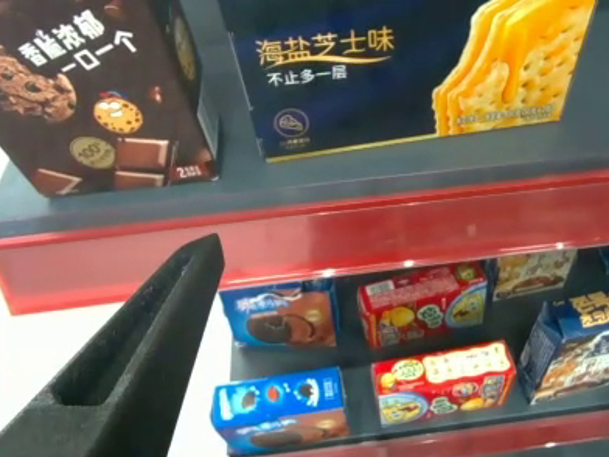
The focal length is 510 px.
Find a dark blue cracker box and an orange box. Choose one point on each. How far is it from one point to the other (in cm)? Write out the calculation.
Dark blue cracker box: pixel (277, 412), depth ≈ 48.6 cm
Orange box: pixel (438, 383), depth ≈ 50.2 cm
Gap across the image ≈ 15.9 cm
Depth gap = 50.2 − 48.6 = 1.6 cm
Distance = √(gap across the image² + depth gap²) = √(15.9² + 1.6²) = 16.0 cm
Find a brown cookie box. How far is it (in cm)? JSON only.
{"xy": [73, 72], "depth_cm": 18.8}
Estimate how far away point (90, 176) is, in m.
0.229
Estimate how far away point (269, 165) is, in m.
0.245
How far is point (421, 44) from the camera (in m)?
0.211
